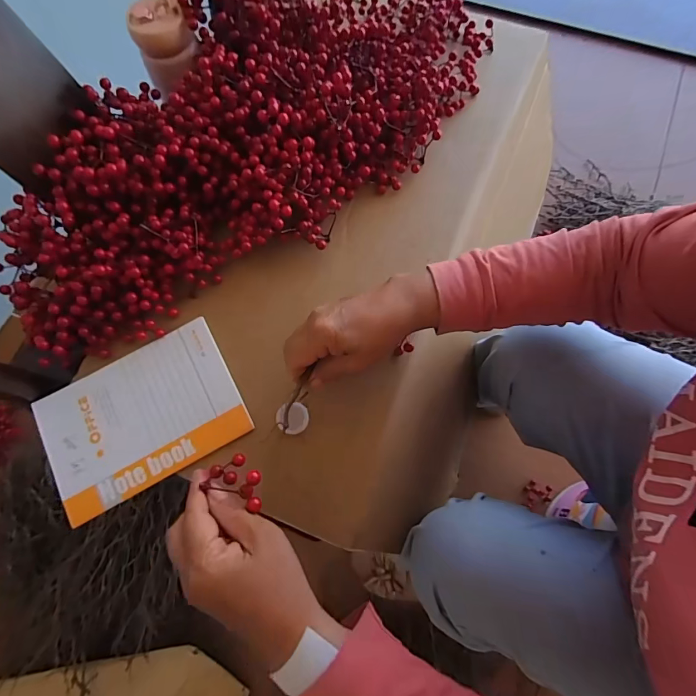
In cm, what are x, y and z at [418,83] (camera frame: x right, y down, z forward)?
(8.0, -30.2, 45.0)

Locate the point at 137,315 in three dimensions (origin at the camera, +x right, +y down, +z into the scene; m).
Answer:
(-0.229, -0.035, 0.430)

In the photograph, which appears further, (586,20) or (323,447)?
(586,20)

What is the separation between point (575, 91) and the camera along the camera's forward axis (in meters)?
1.13

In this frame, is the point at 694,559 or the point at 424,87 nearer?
the point at 694,559

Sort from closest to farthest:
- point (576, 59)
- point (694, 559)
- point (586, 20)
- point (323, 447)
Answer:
point (694, 559) < point (323, 447) < point (576, 59) < point (586, 20)

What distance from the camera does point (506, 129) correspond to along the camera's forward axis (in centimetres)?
53.7

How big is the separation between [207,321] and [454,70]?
1.480ft

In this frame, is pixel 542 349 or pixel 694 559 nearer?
pixel 694 559

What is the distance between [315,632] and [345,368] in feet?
0.60

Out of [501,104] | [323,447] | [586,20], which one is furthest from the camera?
[586,20]

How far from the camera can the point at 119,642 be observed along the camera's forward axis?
0.64 meters

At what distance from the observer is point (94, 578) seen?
25.01 inches

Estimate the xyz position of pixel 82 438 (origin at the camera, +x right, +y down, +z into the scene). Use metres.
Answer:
(-0.276, 0.094, 0.410)

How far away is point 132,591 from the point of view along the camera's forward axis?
0.64m

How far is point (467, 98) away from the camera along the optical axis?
530mm

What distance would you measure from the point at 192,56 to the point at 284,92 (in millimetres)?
111

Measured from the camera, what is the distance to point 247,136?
42.2cm

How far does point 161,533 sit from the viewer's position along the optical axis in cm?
68.1

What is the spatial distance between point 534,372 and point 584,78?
1.14 metres

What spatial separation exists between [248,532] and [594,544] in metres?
0.35

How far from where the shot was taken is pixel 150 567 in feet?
2.16

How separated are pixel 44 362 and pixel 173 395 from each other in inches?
5.75
